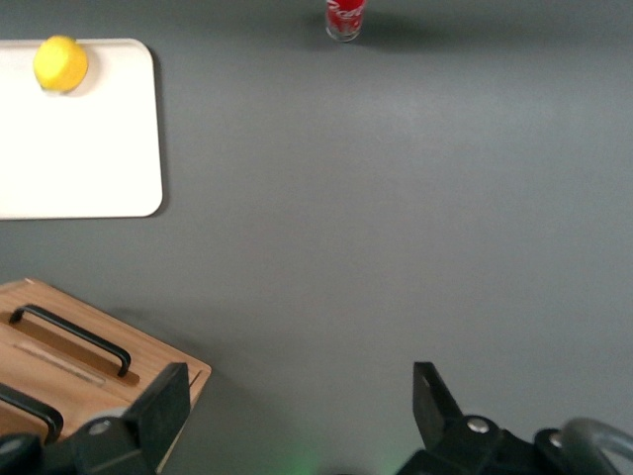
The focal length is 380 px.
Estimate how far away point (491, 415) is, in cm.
64.9
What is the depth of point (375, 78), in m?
0.579
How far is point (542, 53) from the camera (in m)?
0.572
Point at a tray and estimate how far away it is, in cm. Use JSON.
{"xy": [80, 153], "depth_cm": 59.6}
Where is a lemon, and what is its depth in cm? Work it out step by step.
Pixel: (60, 63)
Edges: (60, 36), (60, 91)
Apparent size = 91 - 36 = 55 px
Actual size ≈ 7.5 cm
Depth = focal length × actual size / apparent size = 380 × 7.5 / 55 = 51.8 cm
